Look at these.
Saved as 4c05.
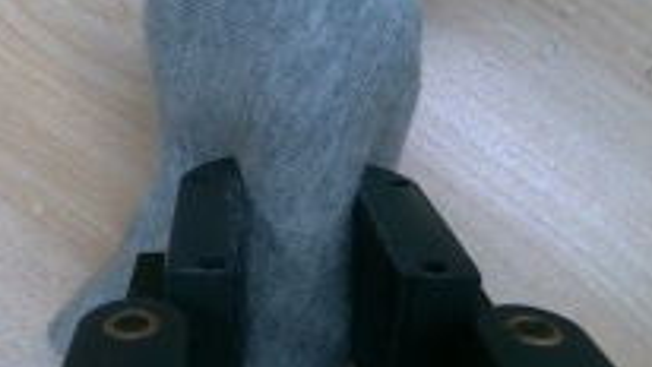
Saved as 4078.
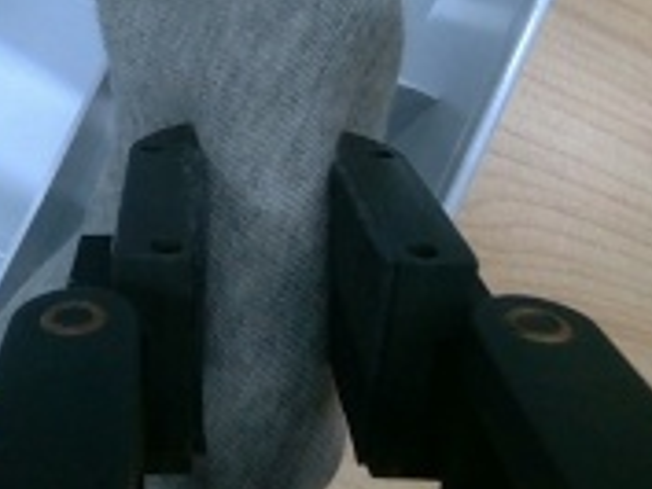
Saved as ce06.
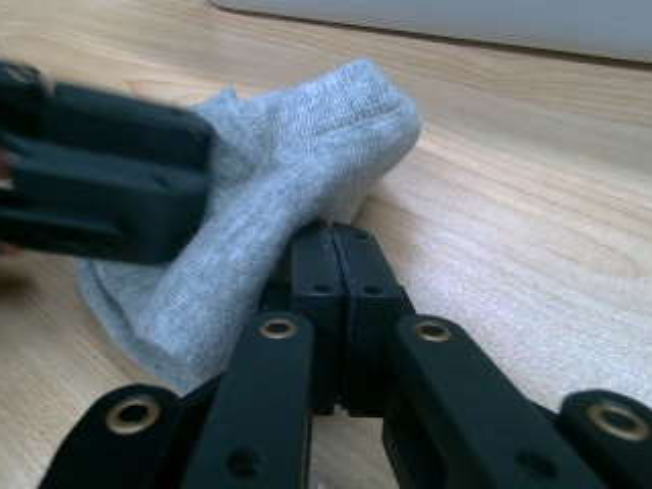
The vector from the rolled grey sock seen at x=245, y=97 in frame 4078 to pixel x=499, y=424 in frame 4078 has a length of 0.043 metres.
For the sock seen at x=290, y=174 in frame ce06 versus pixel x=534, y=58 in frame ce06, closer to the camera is the sock seen at x=290, y=174 in frame ce06.
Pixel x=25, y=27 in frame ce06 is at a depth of 0.248 metres.
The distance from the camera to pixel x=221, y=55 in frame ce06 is 0.193 metres.
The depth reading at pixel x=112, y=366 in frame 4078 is 0.062 metres.
